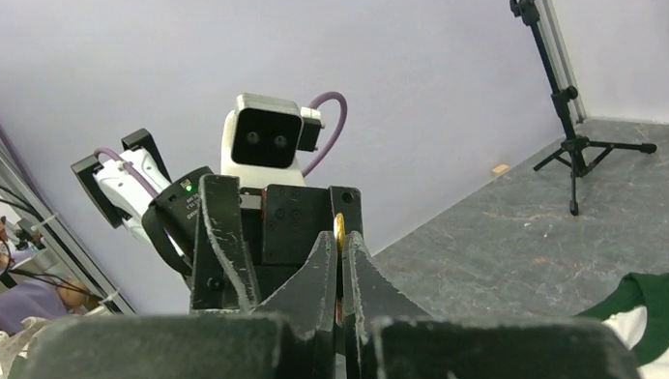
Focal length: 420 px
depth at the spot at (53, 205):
73 centimeters
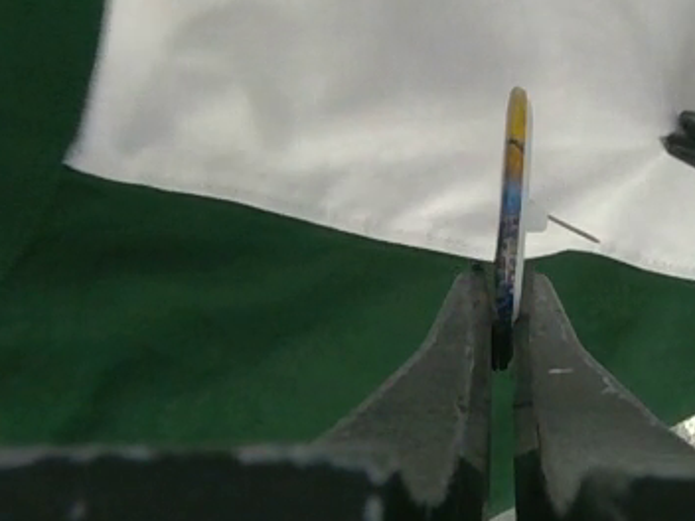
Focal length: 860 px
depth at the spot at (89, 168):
20 centimeters
